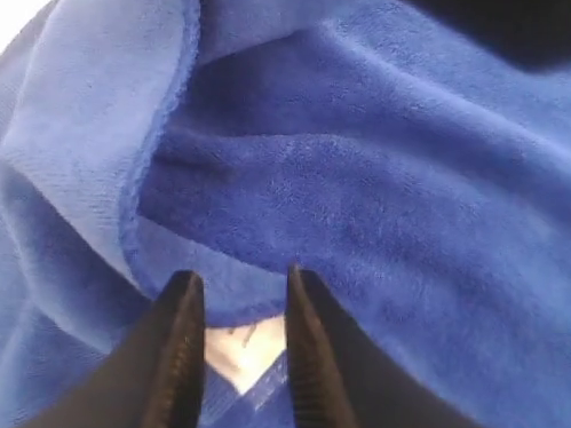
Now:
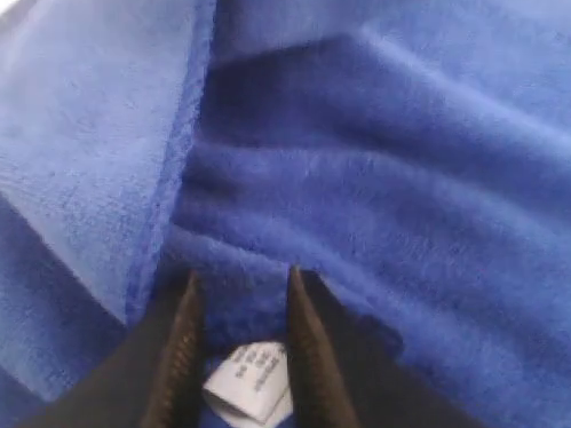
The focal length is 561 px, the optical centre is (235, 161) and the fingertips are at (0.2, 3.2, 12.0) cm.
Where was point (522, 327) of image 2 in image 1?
[456, 271]
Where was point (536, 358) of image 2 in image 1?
[466, 295]
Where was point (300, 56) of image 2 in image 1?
[276, 55]
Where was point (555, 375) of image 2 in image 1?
[482, 308]
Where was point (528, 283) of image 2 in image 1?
[462, 236]
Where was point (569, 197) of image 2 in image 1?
[495, 165]
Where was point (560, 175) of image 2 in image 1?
[487, 147]
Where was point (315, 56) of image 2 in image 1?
[288, 55]
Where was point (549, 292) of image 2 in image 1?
[478, 243]
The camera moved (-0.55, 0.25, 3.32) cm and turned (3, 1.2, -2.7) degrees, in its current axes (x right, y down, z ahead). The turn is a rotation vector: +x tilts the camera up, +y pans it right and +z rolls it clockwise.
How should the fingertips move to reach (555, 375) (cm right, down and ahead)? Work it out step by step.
In image 1: (482, 308)
Lens distortion: small
Without the rotation = (482, 308) rotated by (-3, -1.2, 2.7) degrees = (464, 350)
Shift in x = 464 - 555 = -91 px
Pixels from centre = 464 - 235 = 229 px
Depth = (focal length · move right - pixels from centre · move ahead) / shift = (561 · (-0.55) - 229 · 3.32) / (-91) = (-308.55 - 760.28) / (-91) = -1068.83 / (-91) = 11.7 cm
Right of the camera = (x - centre x) · depth / focal length = (555 - 235) · 11.7 / 561 = 6.7 cm
Down from the camera = (y - centre y) · depth / focal length = (375 - 161) · 11.7 / 561 = 4.5 cm
From the fingertips = (right, down, depth) - fingertips = (6.7, 4.5, 11.7) - (0.2, 3.2, 12.0) = (6.5, 1.3, -0.3) cm
Between the fingers? no
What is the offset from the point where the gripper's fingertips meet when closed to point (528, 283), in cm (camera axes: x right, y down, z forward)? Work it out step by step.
In image 1: (462, 236)
Lens distortion: small
Without the rotation = (462, 236) rotated by (-3, -1.2, 2.7) degrees = (446, 276)
Shift in x = 446 - 528 = -82 px
Pixels from centre = 446 - 235 = 211 px
Depth = (focal length · move right - pixels from centre · move ahead) / shift = (561 · (-0.55) - 211 · 3.32) / (-82) = (-308.55 - 700.52) / (-82) = -1009.07 / (-82) = 12.3 cm
Right of the camera = (x - centre x) · depth / focal length = (528 - 235) · 12.3 / 561 = 6.4 cm
Down from the camera = (y - centre y) · depth / focal length = (283 - 161) · 12.3 / 561 = 2.7 cm
From the fingertips = (right, down, depth) - fingertips = (6.4, 2.7, 12.3) - (0.2, 3.2, 12.0) = (6.2, -0.5, 0.3) cm
Between the fingers? no
